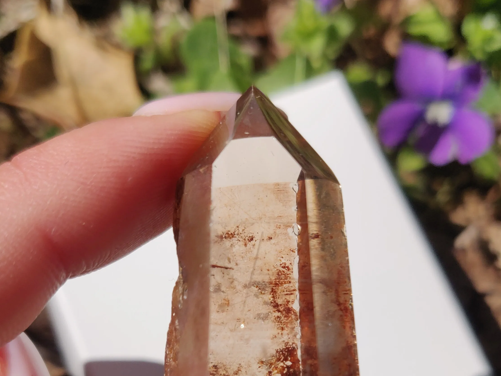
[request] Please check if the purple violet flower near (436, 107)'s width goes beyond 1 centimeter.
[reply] yes
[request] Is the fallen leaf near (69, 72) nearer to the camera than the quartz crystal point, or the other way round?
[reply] the quartz crystal point
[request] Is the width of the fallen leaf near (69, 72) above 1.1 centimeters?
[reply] yes
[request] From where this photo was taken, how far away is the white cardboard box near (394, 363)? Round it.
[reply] 15 centimeters
